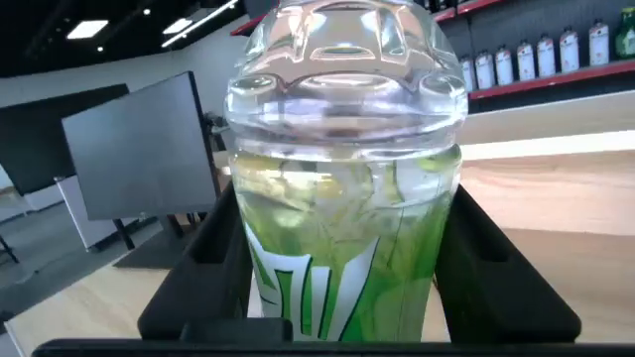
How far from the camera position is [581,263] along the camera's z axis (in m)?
0.387

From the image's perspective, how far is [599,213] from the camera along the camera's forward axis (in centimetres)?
41.0

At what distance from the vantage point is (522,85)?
1.612 meters

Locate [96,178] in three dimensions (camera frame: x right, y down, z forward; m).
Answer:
(-0.599, -0.002, 0.874)

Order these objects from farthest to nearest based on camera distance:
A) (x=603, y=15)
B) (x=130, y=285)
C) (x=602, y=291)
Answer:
(x=603, y=15) > (x=130, y=285) > (x=602, y=291)

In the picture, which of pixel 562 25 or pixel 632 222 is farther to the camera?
pixel 562 25

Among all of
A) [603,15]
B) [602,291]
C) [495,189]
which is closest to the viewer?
[602,291]

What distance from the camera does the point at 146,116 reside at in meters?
0.710

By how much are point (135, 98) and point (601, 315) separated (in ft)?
2.801

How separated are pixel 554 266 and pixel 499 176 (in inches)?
5.23

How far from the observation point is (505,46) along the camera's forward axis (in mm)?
1721

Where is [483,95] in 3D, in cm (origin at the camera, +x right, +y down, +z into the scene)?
(89.4, -44.5, 172.1)

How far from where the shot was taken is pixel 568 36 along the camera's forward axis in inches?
58.06

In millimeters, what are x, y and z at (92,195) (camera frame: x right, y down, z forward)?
(-632, 48, 904)

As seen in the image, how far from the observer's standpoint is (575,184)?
41.1 centimetres

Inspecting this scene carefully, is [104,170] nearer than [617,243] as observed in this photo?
No

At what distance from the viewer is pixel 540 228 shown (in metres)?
0.459

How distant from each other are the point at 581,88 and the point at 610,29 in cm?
26.3

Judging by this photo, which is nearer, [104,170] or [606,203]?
[606,203]

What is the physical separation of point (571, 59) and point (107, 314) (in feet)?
6.565

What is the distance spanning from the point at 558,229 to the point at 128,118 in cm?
85.3

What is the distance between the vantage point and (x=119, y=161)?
799 millimetres

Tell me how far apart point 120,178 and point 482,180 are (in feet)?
2.686
